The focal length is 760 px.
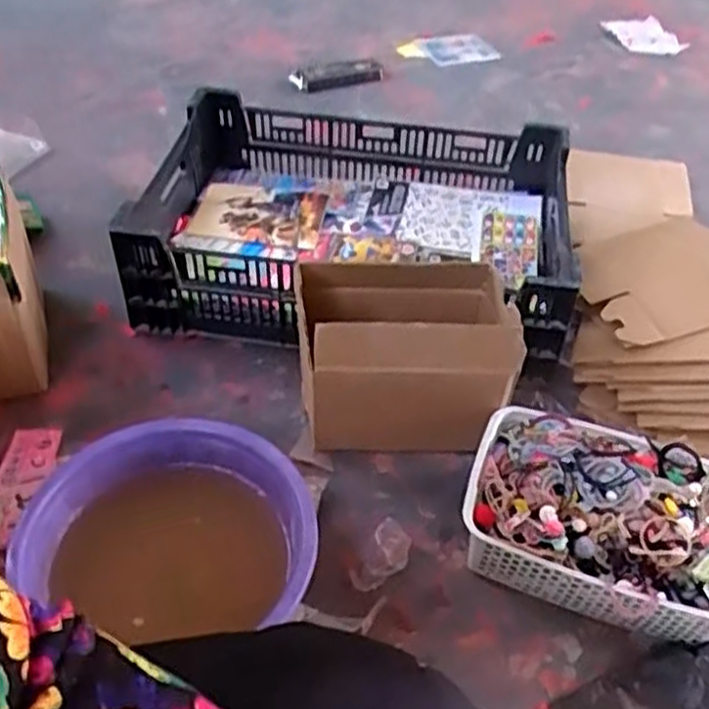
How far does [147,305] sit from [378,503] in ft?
1.41

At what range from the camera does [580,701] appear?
2.487ft

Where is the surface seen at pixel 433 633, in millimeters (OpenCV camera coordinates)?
(83, 293, 806)

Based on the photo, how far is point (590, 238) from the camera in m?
1.22

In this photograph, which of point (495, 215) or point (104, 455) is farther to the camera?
point (495, 215)

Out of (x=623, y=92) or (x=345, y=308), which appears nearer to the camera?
(x=345, y=308)

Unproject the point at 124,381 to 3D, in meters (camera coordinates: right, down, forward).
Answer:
(-0.319, 0.038, 1.063)

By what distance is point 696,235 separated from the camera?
3.795ft

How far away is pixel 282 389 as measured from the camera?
1.05 m

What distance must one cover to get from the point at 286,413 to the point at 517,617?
1.255ft

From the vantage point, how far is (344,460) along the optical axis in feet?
3.13

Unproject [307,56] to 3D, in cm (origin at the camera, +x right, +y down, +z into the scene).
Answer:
(-9.9, -62.9, 159.9)

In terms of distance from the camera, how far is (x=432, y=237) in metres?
1.16

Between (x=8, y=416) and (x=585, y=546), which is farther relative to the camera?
(x=8, y=416)

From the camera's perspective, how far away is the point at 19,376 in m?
1.03

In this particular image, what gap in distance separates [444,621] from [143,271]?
0.58 metres

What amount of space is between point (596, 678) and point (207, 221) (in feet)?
2.66

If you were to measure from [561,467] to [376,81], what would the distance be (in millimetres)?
1063

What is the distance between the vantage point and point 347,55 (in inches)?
70.15

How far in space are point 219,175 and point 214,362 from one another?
356 mm

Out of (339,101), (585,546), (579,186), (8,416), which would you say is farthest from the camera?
(339,101)

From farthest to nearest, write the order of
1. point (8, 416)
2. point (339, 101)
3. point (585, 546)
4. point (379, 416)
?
point (339, 101), point (8, 416), point (379, 416), point (585, 546)

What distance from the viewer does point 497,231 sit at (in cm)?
114.3
